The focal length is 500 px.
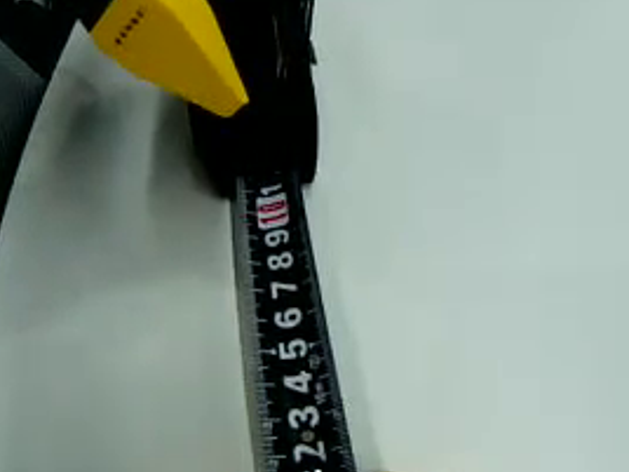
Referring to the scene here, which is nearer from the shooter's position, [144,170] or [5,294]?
[5,294]

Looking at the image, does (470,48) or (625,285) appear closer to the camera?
(625,285)

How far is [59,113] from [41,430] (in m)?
0.169

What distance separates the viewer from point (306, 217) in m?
0.162

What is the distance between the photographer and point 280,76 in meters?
0.155

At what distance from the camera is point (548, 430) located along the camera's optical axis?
0.414ft

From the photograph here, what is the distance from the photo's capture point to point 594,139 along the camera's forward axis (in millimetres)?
188

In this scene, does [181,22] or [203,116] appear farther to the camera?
[203,116]

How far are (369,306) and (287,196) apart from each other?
46mm

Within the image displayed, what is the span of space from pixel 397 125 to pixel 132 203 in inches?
4.47

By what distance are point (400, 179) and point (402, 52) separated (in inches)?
3.33

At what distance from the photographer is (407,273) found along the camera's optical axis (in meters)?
0.161

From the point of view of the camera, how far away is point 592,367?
13.5 cm

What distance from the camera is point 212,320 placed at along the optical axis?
15.9 cm

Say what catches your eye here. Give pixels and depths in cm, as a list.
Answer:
- blade (280,301): 13.8 cm

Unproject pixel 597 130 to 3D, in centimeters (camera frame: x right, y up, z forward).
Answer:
(12.5, 4.7, 19.2)

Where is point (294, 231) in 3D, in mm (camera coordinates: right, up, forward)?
(-6, 1, 155)

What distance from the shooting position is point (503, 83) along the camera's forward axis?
213 millimetres
